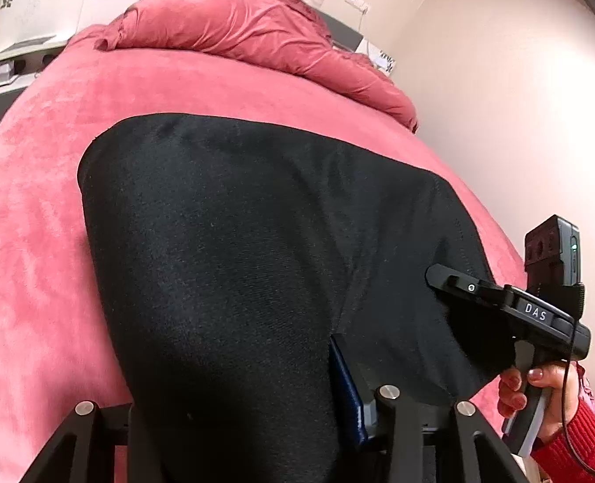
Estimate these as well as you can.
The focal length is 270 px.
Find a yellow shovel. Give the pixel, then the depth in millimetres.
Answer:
Not found.
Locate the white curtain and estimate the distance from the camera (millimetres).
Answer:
No white curtain visible.
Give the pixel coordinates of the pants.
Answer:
(262, 267)
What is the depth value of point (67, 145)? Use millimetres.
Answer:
231
